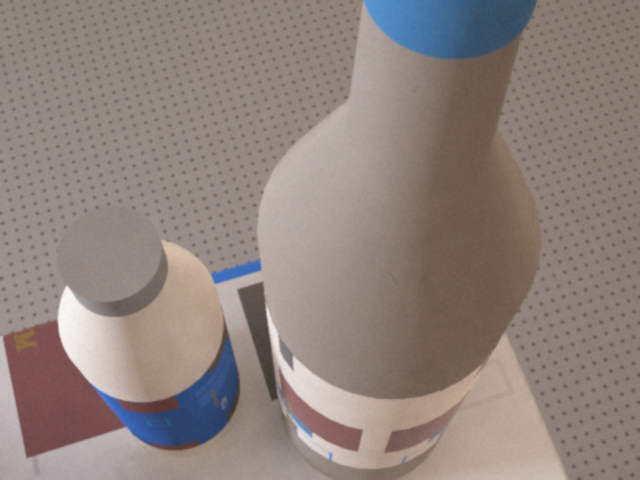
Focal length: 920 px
Based on this photo, what's the distance between the bottle at pixel column 148, row 332 and the spot at pixel column 83, row 174 (centimeters)? Number only.
127.4
Taking the bottle at pixel column 148, row 332 as the closer one, how much farther is the spot at pixel column 83, row 174 (centimeters)? Number only.
122.2
Is the spot at pixel column 167, row 285 nearer the camera than the spot at pixel column 173, row 95, or is it the reverse?
spot at pixel column 167, row 285
Guess how far the spot at pixel column 129, row 388 is from the lens. Give it in centimeters. Number only.
30.1
